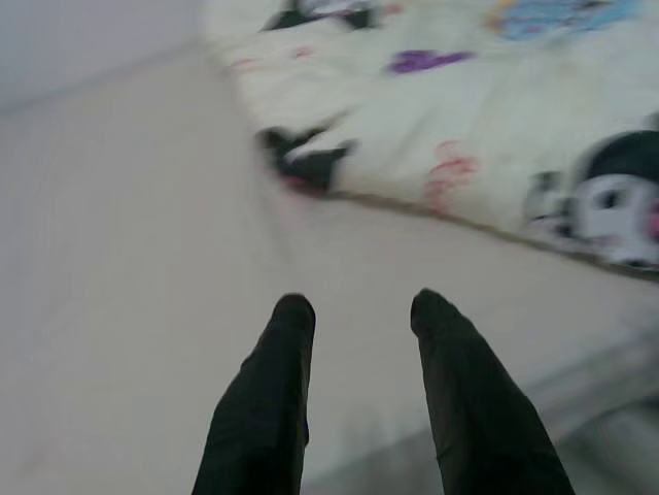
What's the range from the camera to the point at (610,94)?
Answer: 38.5 cm
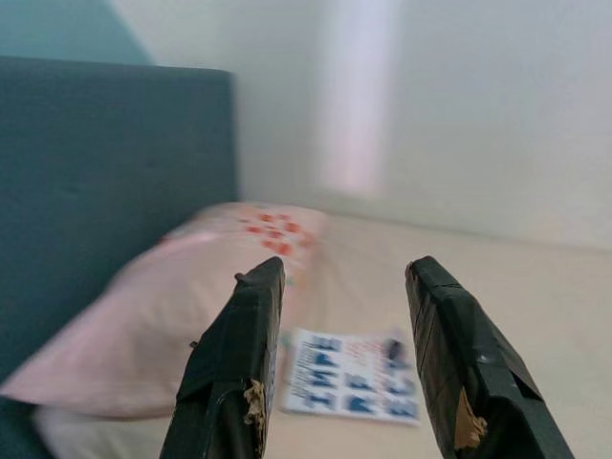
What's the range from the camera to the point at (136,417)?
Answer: 54.3 cm
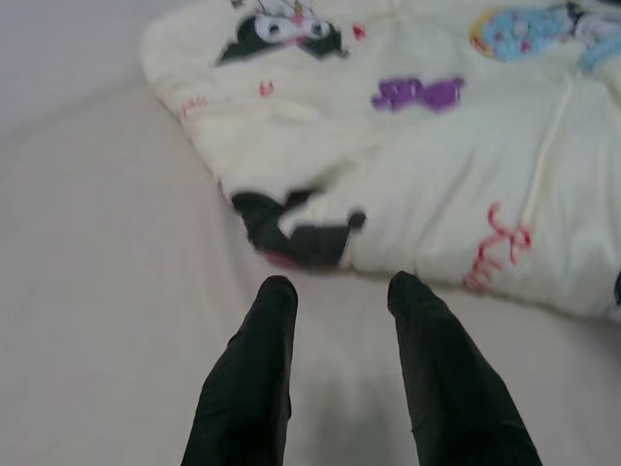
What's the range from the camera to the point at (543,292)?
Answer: 30.1 cm
